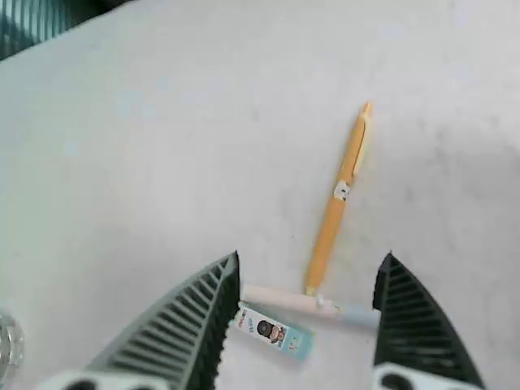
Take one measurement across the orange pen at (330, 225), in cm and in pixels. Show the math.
True size ≈ 14.6 cm
Opposite edges: (308, 294), (370, 103)
Apparent size = √((370 - 308)² + (294 - 103)²) = 201 px
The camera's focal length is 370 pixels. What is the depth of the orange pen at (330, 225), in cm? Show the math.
Depth = focal length × true size / apparent size = 370 × 14.6 / 201 = 26.9 cm
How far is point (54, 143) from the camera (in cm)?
35.4
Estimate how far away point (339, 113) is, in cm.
28.0
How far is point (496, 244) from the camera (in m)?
0.23
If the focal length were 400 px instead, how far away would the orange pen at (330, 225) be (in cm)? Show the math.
Depth = focal length × true size / apparent size = 400 × 14.6 / 201 = 29.1 cm
